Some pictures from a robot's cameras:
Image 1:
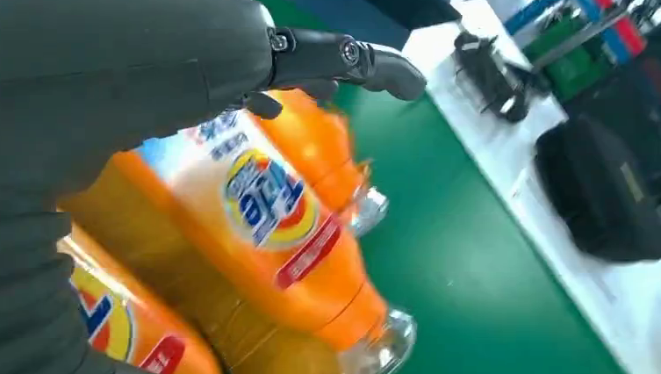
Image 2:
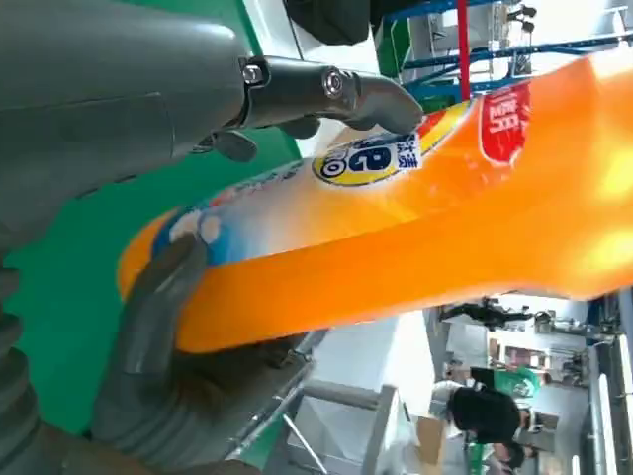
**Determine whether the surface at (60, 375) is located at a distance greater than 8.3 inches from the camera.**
Yes.

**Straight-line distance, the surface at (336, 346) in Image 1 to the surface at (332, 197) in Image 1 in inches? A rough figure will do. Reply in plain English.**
About 4 inches.

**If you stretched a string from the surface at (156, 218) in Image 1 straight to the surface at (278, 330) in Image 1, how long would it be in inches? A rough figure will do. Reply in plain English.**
It comes to 4 inches.

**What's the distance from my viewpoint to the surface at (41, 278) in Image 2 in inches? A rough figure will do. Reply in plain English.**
Maybe 14 inches.

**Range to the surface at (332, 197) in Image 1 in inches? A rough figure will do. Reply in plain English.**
12 inches.

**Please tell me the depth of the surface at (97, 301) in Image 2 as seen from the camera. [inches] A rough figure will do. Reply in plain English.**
It's roughly 16 inches from the lens.

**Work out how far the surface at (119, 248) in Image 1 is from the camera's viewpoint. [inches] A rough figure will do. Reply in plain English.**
I'd say 9 inches.

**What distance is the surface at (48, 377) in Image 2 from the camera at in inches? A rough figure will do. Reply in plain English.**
The surface at (48, 377) in Image 2 sits about 14 inches away.

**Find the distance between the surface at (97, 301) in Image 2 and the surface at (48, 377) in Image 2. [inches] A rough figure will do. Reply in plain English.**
The distance is about 3 inches.

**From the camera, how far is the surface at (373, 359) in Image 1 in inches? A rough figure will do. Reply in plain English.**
Depth: 10 inches.

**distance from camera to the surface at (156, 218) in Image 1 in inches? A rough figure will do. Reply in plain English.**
Estimated at 10 inches.

